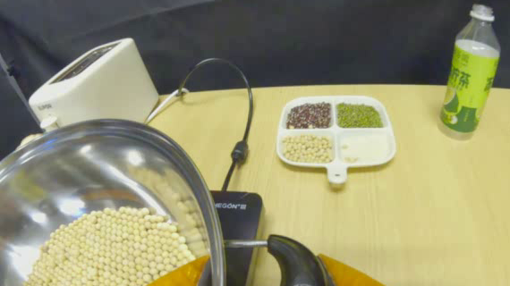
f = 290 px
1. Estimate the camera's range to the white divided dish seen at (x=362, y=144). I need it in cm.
37.5cm.
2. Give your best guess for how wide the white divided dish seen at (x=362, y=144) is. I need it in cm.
16.7cm.
